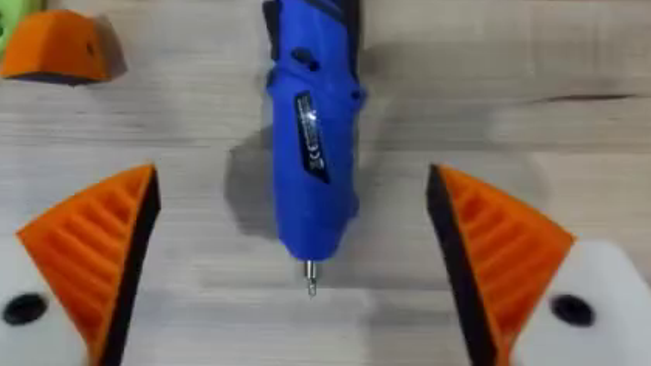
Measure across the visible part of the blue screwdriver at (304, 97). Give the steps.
Real size ≈ 5.3 cm
Edge pixels: (271, 99), (364, 94)
Apparent size = √((364 - 271)² + (99 - 94)²) = 93 px
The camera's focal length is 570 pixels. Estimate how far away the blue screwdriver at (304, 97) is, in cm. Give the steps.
Depth = focal length · real size / apparent size = 570 · 5.3 / 93 = 32.5 cm
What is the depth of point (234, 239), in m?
0.363
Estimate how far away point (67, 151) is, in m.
0.364
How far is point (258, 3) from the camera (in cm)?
34.9
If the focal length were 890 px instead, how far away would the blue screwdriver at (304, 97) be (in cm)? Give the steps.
Depth = focal length · real size / apparent size = 890 · 5.3 / 93 = 50.7 cm
